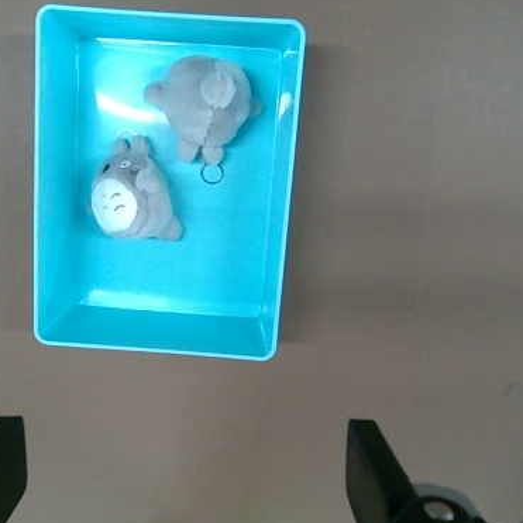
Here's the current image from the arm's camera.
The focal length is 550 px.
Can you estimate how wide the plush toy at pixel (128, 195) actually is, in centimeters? 8.2 centimeters
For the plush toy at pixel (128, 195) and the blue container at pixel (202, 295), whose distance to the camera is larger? I think the blue container.
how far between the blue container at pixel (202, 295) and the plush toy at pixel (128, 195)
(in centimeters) approx 16.0 centimeters
